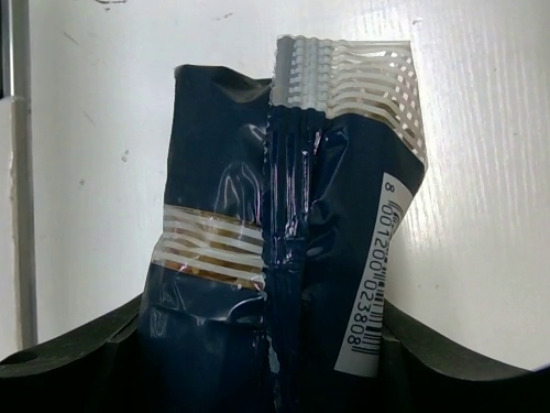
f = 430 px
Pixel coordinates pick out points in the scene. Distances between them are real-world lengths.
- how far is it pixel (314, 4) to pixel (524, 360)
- 24.9 centimetres
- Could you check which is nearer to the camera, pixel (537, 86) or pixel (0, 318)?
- Pixel (537, 86)
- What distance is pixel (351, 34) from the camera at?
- 27.7 centimetres
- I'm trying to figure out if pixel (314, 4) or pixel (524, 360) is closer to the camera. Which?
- Pixel (524, 360)
